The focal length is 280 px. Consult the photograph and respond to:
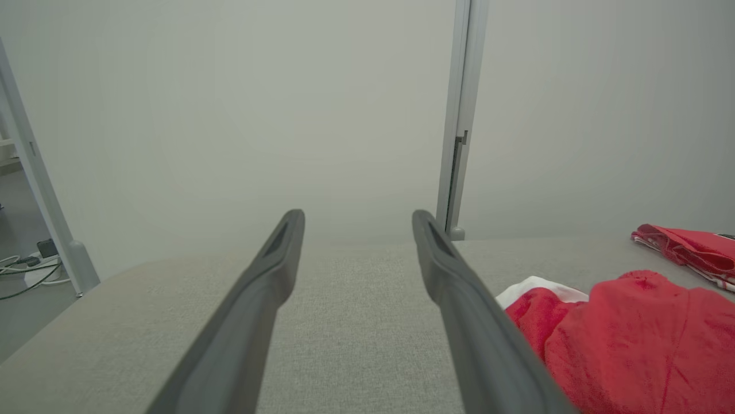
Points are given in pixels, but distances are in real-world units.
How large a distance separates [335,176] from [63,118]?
0.63 m

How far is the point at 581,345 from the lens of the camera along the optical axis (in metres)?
0.21

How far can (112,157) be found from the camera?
0.64 metres

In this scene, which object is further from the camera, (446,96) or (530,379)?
(446,96)

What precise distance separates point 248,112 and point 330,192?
262 mm

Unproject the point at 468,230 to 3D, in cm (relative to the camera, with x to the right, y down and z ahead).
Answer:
(28.3, 8.2, 77.9)

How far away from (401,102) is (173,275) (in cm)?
54.6

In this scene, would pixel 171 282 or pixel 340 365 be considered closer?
pixel 340 365

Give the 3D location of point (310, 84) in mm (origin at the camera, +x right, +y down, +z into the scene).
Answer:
(-124, -256, 611)

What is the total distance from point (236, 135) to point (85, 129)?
0.35m

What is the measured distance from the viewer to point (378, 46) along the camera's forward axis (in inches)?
23.31

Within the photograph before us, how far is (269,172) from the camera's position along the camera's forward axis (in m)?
0.68

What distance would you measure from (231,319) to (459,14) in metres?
0.71

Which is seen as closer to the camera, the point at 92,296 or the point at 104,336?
the point at 104,336

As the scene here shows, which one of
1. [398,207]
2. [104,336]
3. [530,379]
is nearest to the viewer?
[530,379]

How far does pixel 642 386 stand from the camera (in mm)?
182

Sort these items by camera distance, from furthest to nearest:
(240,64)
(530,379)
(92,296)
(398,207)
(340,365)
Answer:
(398,207)
(240,64)
(92,296)
(340,365)
(530,379)

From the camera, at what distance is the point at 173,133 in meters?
0.63

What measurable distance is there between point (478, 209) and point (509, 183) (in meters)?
0.10

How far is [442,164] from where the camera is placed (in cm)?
70.1

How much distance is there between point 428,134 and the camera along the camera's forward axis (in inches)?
26.33

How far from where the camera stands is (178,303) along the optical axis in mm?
334

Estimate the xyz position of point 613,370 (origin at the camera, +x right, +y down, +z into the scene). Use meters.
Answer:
(0.184, 0.126, 0.199)
